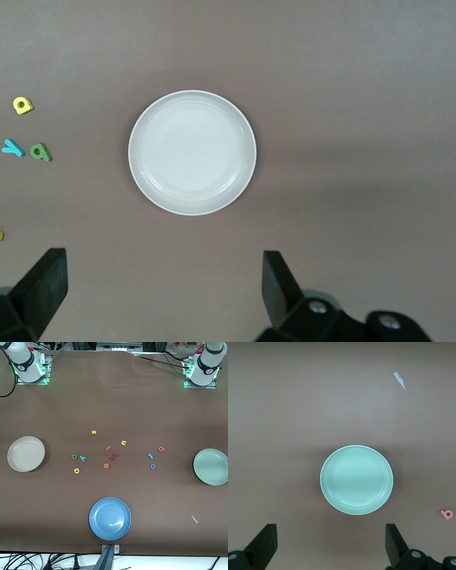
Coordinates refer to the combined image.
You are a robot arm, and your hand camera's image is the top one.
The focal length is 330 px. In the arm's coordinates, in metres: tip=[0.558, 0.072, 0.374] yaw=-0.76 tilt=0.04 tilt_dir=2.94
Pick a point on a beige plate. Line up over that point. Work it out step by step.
Beige plate: pixel (193, 151)
Spot straight below the gripper: (188, 141)
Error right in the picture ≈ 0.007 m
Error up in the picture ≈ -0.016 m
Picture right, in the arm's axes = (cos(yaw), sin(yaw)) = (cos(-0.76), sin(-0.76)) = (0.725, -0.689)
Picture up, in the arm's axes = (-sin(yaw), cos(yaw)) = (0.689, 0.725)
Move = error right · picture right + error up · picture up = 0.007 · (0.725, -0.689) + (-0.016) · (0.689, 0.725) = (-0.006, -0.016) m
Goal = tip + move = (0.558, 0.072) + (-0.006, -0.016) = (0.552, 0.056) m
Distance to move = √((-0.006)² + (-0.016)²) = 0.017 m
Lined up to begin with (within 0.02 m)? 0.017 < 0.02, so yes
